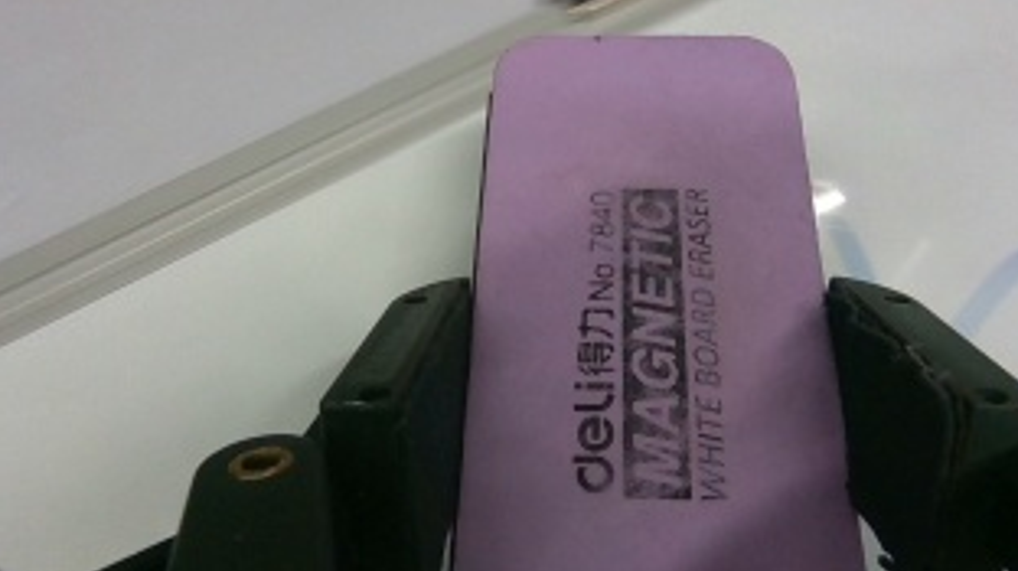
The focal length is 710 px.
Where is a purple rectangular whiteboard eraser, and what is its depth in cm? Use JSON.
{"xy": [660, 562], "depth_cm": 7.8}
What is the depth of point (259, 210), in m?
0.143
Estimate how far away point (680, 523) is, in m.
0.080
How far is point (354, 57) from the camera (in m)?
0.169
